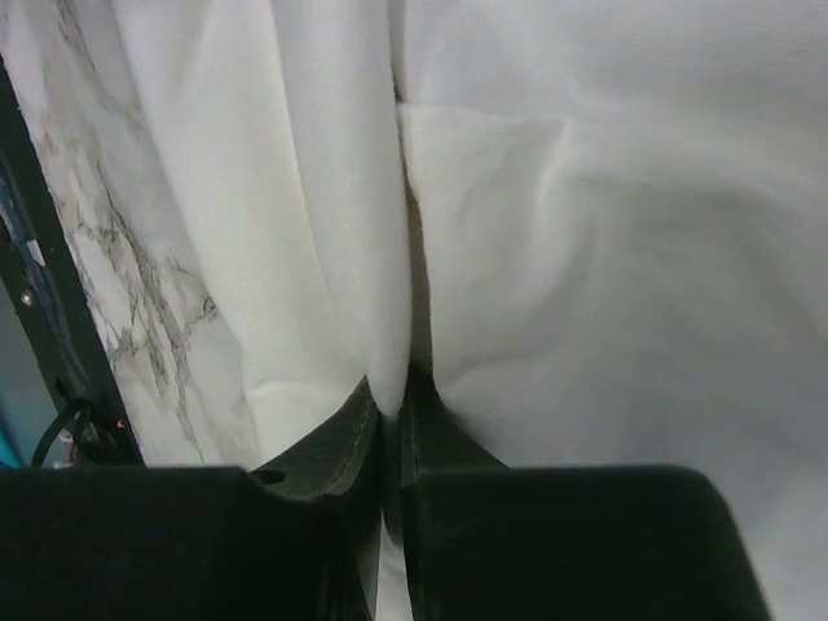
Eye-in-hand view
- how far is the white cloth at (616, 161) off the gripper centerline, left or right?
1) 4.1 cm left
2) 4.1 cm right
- 2
